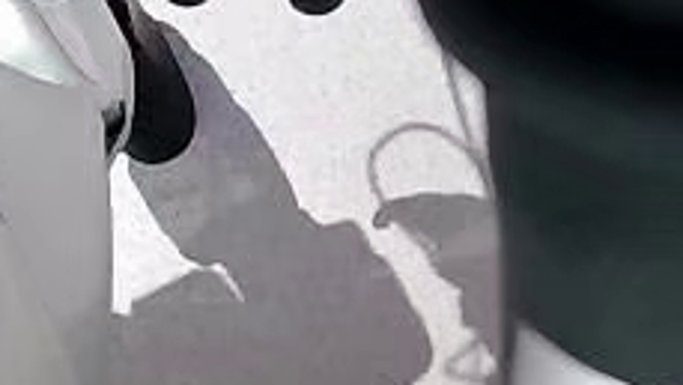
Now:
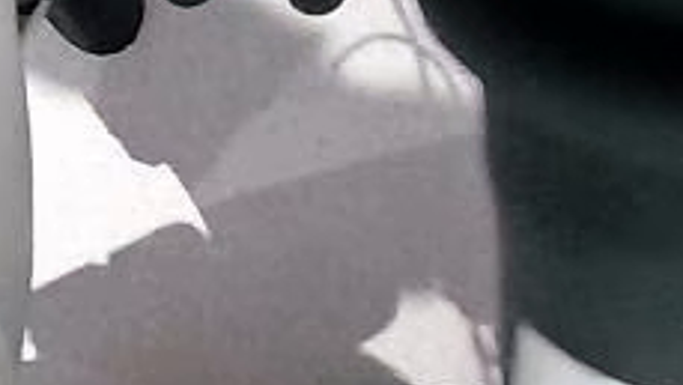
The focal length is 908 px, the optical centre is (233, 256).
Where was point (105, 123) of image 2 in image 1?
[151, 232]
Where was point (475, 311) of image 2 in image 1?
out of view
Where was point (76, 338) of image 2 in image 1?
out of view
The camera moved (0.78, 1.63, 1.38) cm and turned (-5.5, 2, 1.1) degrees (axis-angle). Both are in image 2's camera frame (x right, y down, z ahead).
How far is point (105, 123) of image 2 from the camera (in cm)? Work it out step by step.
In image 1: (151, 232)
Lens distortion: small
Without the rotation = (151, 232) rotated by (5.5, -2, -1.1) degrees = (117, 146)
Parallax in y = 146 - 123 = 23 px
Pixels from centre = 146 - 256 = -110 px
Depth = (focal length × move down - pixels from centre × move ahead) / parallax = (908 × 1.63 - (-110) × 1.38) / 23 = (1480.04 - (-151.8)) / 23 = 1631.84 / 23 = 70.9 cm
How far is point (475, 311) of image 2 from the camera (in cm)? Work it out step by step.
In image 1: out of view, so can't triangulate
Estimated depth ≈ 78.0 cm
